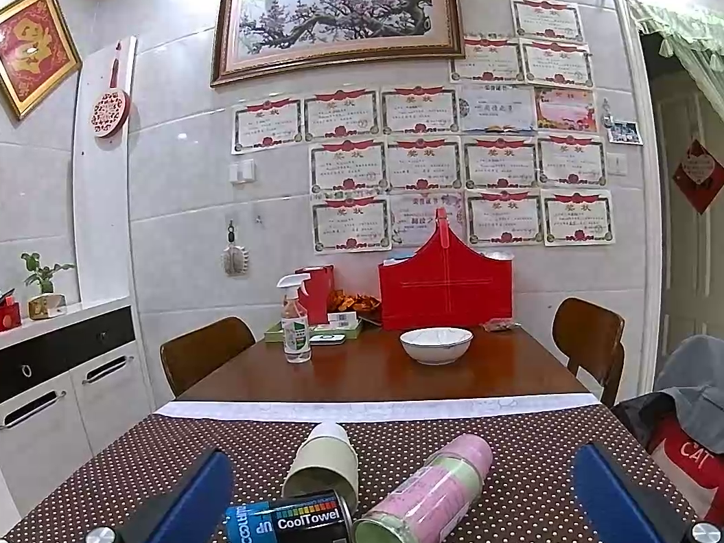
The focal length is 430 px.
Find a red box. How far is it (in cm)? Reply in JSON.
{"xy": [447, 289], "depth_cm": 129.0}
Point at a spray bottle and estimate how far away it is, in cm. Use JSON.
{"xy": [296, 327], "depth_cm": 102.2}
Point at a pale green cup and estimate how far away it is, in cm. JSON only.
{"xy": [323, 471], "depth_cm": 42.5}
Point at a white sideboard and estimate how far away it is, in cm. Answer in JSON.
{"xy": [45, 385], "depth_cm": 100.9}
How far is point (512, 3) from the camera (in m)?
1.24
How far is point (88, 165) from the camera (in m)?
1.41
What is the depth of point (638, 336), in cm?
150.4
